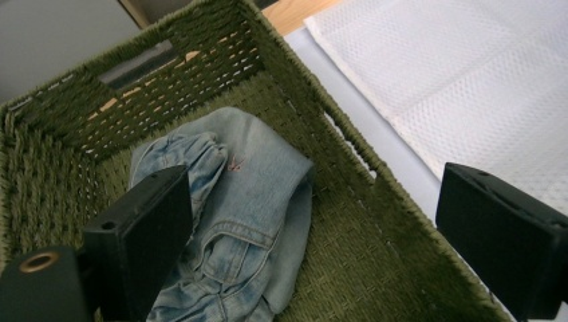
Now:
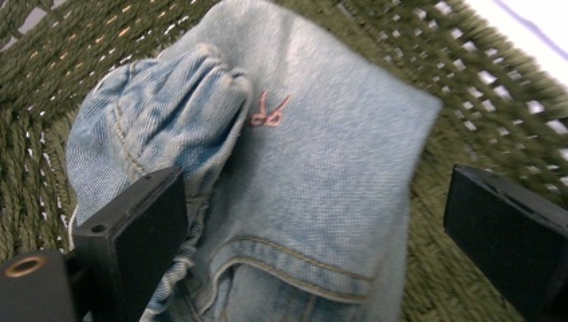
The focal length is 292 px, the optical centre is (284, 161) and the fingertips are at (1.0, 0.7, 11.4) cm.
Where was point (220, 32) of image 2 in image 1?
[215, 123]
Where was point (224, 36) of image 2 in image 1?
[217, 125]
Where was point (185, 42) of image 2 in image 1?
[197, 124]
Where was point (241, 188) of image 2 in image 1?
[220, 201]
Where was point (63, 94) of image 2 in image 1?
[112, 144]
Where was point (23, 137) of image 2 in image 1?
[85, 170]
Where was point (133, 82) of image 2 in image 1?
[172, 147]
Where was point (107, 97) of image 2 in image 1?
[157, 153]
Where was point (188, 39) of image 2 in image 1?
[198, 124]
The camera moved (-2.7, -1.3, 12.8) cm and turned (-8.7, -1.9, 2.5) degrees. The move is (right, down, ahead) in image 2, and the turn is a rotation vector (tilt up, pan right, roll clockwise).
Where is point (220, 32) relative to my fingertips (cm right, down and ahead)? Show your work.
Same point in image 1: (215, 123)
Lens distortion: small
With the camera's turn undone = (215, 123) rotated by (8.7, 1.9, -2.5) degrees = (221, 80)
Disparity in y = 80 - 32 = 48 px
Pixels from centre = 80 - 161 = -81 px
Depth = (focal length · move down - pixels from centre · move ahead) / disparity = (292 · (-1.3) - (-81) · 12.8) / 48 = (-379.6 - (-1036.8)) / 48 = 657.2 / 48 = 13.7 cm
Right of the camera = (x - centre x) · depth / focal length = (220 - 284) · 13.7 / 292 = -3.0 cm
Down from the camera = (y - centre y) · depth / focal length = (32 - 161) · 13.7 / 292 = -6.1 cm
Offset = (right, down, depth) - fingertips = (-3.0, -6.1, 13.7) - (1.0, 0.7, 11.4) = (-4.0, -6.8, 2.3) cm
Between the fingers? no
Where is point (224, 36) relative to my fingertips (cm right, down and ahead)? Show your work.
Same point in image 1: (217, 125)
Lens distortion: small
With the camera's turn undone = (217, 125) rotated by (8.7, 1.9, -2.5) degrees = (223, 82)
Disparity in y = 82 - 36 = 46 px
Pixels from centre = 82 - 161 = -79 px
Depth = (focal length · move down - pixels from centre · move ahead) / disparity = (292 · (-1.3) - (-79) · 12.8) / 46 = (-379.6 - (-1011.2)) / 46 = 631.6 / 46 = 13.7 cm
Right of the camera = (x - centre x) · depth / focal length = (224 - 284) · 13.7 / 292 = -2.8 cm
Down from the camera = (y - centre y) · depth / focal length = (36 - 161) · 13.7 / 292 = -5.9 cm
Offset = (right, down, depth) - fingertips = (-2.8, -5.9, 13.7) - (1.0, 0.7, 11.4) = (-3.8, -6.6, 2.3) cm
Between the fingers? no
